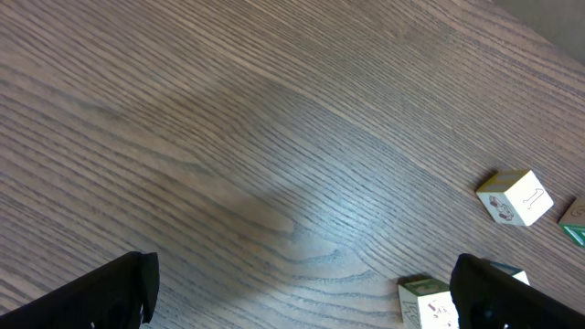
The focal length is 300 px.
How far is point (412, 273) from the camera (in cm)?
22.8
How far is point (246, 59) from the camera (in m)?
0.23
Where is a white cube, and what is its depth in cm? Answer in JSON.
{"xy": [430, 311], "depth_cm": 19.6}
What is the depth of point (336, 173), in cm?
22.7
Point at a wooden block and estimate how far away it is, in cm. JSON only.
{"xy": [516, 200], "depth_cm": 21.2}
